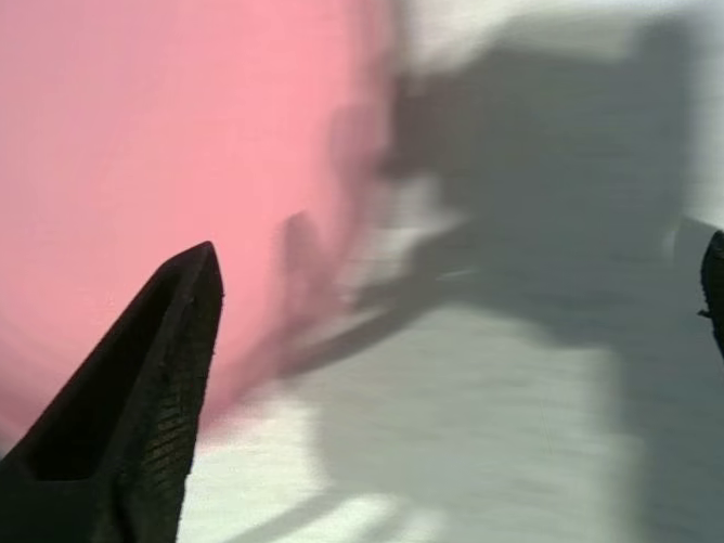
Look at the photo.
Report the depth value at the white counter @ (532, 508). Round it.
Maybe 17 cm.

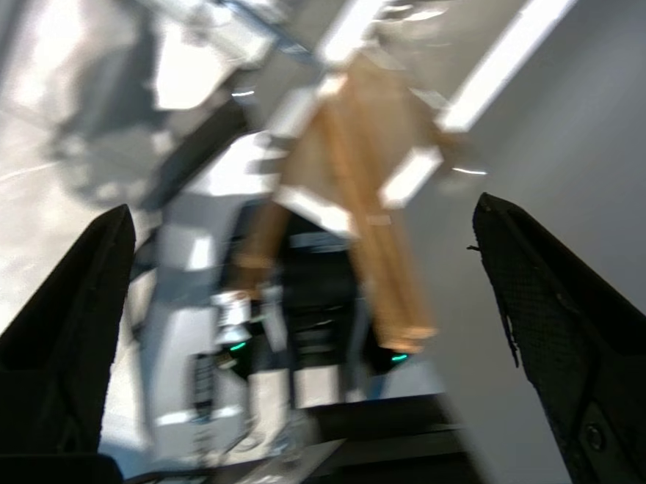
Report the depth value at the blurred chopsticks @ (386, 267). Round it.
Maybe 22 cm.

